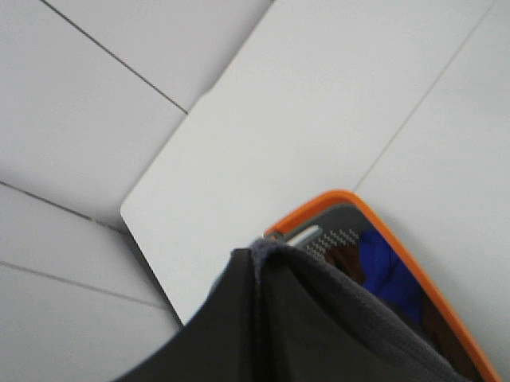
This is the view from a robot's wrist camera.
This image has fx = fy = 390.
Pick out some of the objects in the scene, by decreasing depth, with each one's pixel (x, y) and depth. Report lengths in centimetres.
brown object: [347, 259], 56.3 cm
orange storage bin: [335, 216], 53.6 cm
blue cloth: [388, 278], 51.3 cm
brown object: [437, 330], 46.3 cm

